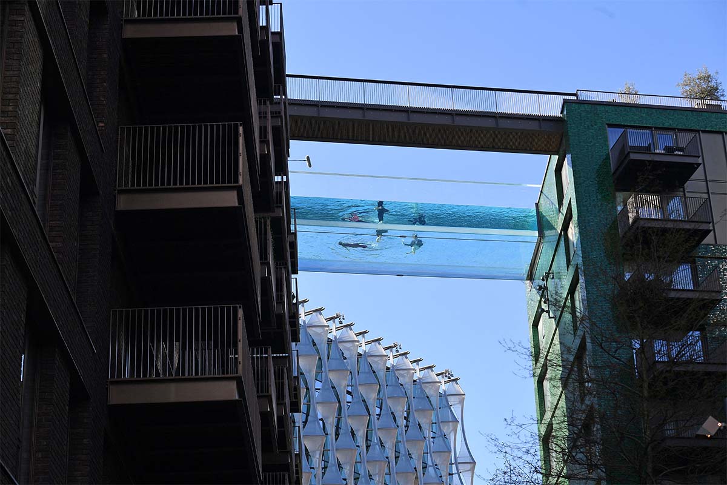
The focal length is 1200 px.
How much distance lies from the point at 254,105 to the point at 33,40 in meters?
10.0

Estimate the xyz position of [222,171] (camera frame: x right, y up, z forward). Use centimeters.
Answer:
(-258, 131, 2203)

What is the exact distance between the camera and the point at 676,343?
3706cm

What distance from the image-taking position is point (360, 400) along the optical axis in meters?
75.9

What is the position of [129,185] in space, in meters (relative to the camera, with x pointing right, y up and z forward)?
(-3.49, 0.85, 17.92)

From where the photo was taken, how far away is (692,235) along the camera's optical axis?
39.5 metres

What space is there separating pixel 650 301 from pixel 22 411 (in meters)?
27.4

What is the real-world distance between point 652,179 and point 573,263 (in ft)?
12.7

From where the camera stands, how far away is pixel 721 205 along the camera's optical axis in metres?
40.9

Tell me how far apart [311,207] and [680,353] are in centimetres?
1655

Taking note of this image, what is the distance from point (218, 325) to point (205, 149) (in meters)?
3.59

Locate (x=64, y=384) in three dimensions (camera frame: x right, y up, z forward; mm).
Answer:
(-3424, -1627, 13758)

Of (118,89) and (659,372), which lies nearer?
(118,89)

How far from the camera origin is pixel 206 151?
21.2 meters

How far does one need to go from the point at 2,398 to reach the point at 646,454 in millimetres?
25236

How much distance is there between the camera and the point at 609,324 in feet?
127

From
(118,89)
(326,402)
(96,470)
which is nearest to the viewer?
(96,470)

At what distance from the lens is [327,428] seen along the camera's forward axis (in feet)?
235

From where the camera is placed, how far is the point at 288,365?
3144 centimetres

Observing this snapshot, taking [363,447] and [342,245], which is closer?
[342,245]

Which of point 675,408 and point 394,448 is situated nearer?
point 675,408

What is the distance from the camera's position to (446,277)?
4825 centimetres

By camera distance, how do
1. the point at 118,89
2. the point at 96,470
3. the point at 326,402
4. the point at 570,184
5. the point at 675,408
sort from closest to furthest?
the point at 96,470
the point at 118,89
the point at 675,408
the point at 570,184
the point at 326,402
